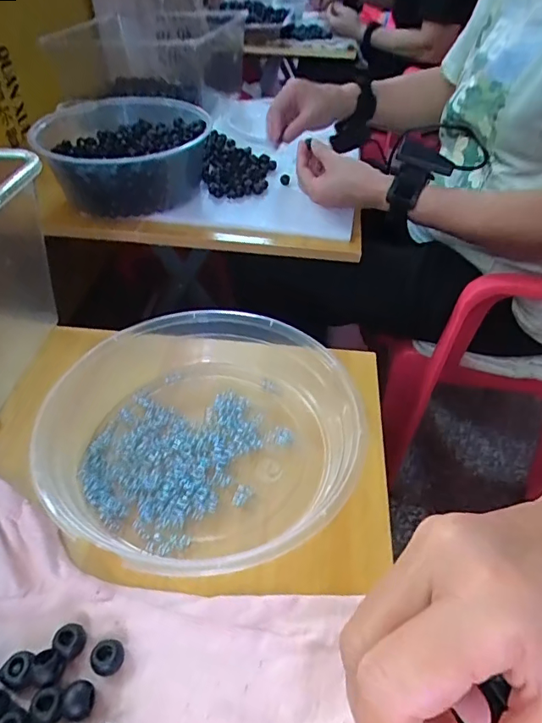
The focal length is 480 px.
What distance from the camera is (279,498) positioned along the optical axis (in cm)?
31.3

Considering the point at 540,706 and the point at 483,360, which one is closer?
the point at 540,706

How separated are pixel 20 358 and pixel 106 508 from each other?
0.534 ft

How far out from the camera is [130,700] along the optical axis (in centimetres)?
23.1

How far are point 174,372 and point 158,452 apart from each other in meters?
0.079

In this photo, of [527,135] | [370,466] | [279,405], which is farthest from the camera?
[527,135]

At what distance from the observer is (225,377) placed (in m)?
0.384

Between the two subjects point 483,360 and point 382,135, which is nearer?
point 483,360

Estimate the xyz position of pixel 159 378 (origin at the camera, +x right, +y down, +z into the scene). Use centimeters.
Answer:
(-8.8, 1.3, 37.9)

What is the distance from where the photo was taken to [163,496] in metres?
0.302

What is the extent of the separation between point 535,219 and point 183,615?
1.610 feet

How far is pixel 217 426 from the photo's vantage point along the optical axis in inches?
13.53

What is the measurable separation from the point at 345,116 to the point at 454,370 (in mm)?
417

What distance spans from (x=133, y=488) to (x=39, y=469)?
57 millimetres

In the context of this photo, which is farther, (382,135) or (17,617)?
(382,135)

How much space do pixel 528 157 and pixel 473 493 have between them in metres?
0.585

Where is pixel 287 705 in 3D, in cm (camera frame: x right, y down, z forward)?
(0.8, 16.5, 22.9)

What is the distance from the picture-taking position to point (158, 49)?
103.1 cm

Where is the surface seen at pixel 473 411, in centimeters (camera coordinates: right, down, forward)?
(44.8, 11.1, 105.7)

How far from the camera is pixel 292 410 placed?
36.6 centimetres

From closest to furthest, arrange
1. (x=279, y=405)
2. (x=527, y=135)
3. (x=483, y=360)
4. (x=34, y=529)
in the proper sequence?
1. (x=34, y=529)
2. (x=279, y=405)
3. (x=527, y=135)
4. (x=483, y=360)

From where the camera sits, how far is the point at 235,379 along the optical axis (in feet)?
1.256

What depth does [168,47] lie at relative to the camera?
1003mm
